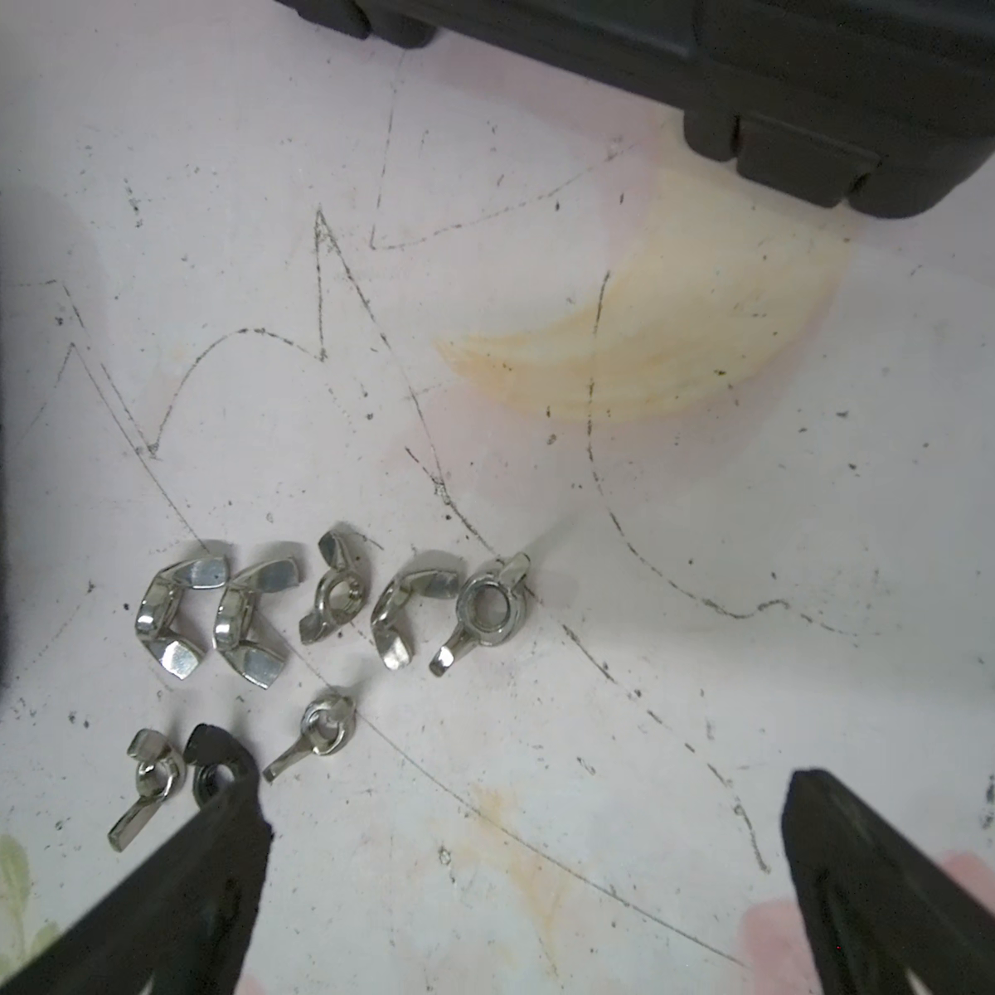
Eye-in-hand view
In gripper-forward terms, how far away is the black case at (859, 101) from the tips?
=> 3.0 in ahead.
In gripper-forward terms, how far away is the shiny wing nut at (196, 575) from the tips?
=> 3.5 in ahead.
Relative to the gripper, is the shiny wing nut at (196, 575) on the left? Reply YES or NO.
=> YES.
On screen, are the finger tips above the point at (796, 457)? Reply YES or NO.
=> NO.
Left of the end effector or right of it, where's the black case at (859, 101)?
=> I'm going with right.
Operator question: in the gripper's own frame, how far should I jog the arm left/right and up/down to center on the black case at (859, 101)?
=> The gripper should go 2.8 in right and 4.1 in up.
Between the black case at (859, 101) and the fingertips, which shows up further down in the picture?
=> In the picture, the fingertips appear further down.
